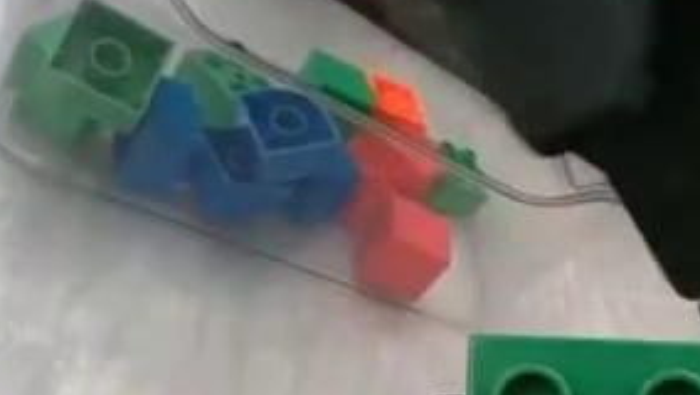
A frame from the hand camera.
| 3D dist the spot at x=242, y=260 to the spot at x=168, y=218 | 1.3 in |
| the spot at x=580, y=28 depth estimate | 3.3 in |
| measured depth of the spot at x=168, y=218 | 12.9 in |
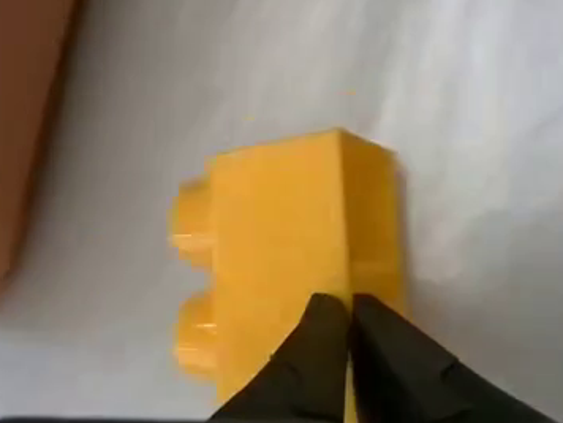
| 3D dist the spot at x=128, y=83 to the spot at x=103, y=8 | 1.2 in |
| the spot at x=214, y=143 depth estimate | 6.7 in |
| measured depth of the spot at x=389, y=83 | 5.9 in |
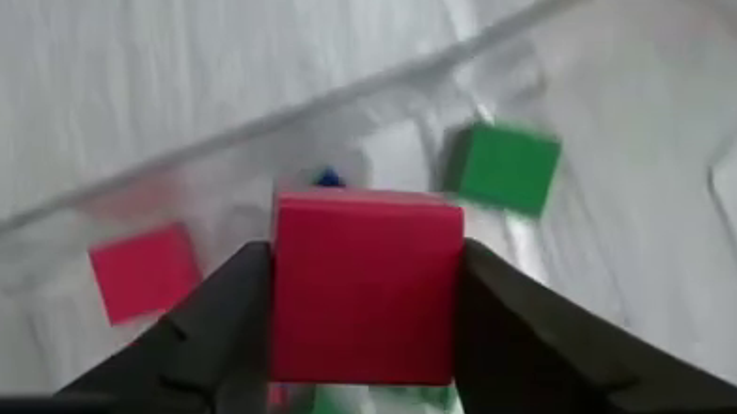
| 3D dist the spot at x=559, y=371 to the spot at x=179, y=72 | 8.5 in |
| the spot at x=559, y=371 depth estimate | 2.7 in |
| measured depth of the spot at x=715, y=46 | 10.3 in |
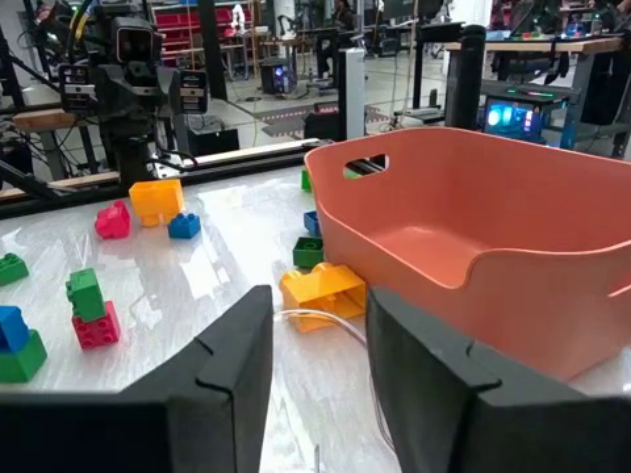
| 3D dist the spot at x=287, y=284 to the spot at x=400, y=26 | 183.0 in |
| the spot at x=460, y=105 depth estimate | 106.9 in |
| measured depth of the spot at x=568, y=171 | 15.1 in |
